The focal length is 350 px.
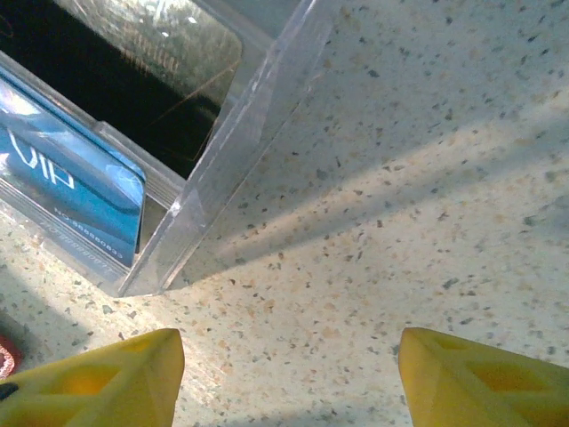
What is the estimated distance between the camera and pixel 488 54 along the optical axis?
0.120 m

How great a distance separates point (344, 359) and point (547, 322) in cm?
7.8

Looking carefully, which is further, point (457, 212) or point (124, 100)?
point (457, 212)

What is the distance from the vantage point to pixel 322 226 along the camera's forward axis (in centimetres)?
12.6

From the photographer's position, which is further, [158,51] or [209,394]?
[209,394]

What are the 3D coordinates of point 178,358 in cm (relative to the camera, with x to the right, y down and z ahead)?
(-2.8, 3.7, 9.1)

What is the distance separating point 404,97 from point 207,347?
0.116m

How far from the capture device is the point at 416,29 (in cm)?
11.9

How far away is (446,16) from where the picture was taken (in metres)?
0.118

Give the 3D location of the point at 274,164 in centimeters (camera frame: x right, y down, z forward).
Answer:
(-0.4, -1.9, 12.4)

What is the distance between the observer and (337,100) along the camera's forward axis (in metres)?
0.122

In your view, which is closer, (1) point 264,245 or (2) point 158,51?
(2) point 158,51

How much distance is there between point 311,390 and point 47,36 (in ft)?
0.458

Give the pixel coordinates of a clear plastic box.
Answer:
(258, 98)

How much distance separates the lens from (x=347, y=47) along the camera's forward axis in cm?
12.0

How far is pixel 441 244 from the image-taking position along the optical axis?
0.127 metres

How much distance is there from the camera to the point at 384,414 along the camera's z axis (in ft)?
0.440

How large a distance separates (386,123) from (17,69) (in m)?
0.106
